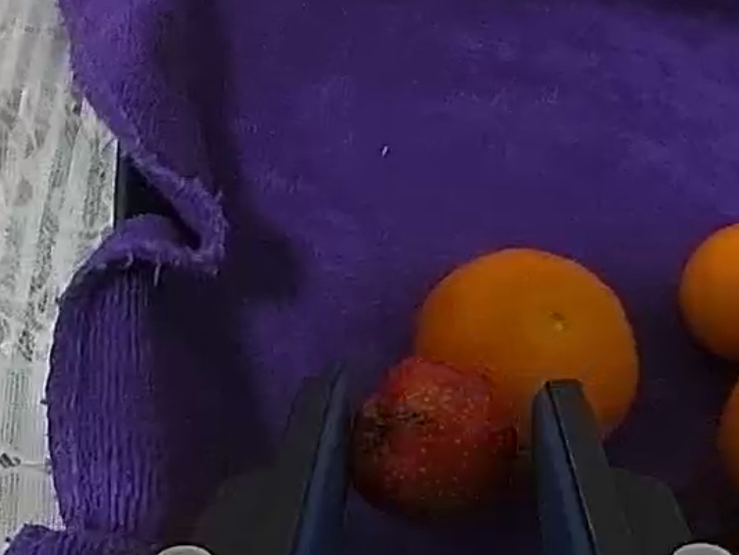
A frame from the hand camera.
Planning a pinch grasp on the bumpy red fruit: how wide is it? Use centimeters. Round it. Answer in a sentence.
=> A grasp on the bumpy red fruit requires a jaw opening of about 2 cm.
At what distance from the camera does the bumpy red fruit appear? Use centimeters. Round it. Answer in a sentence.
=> The depth of the bumpy red fruit is 11 cm.
